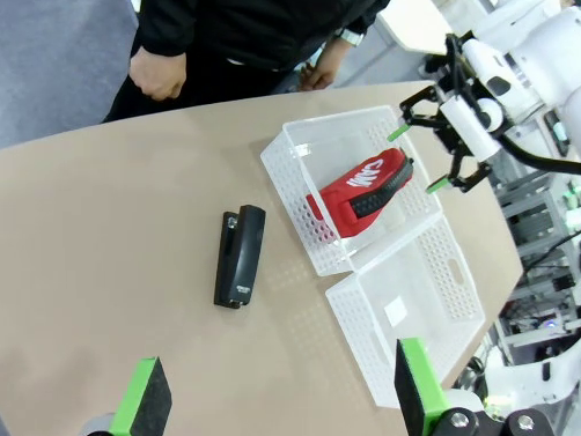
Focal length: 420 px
- the black stapler length: 11.8cm
- the black stapler depth value: 46.9cm
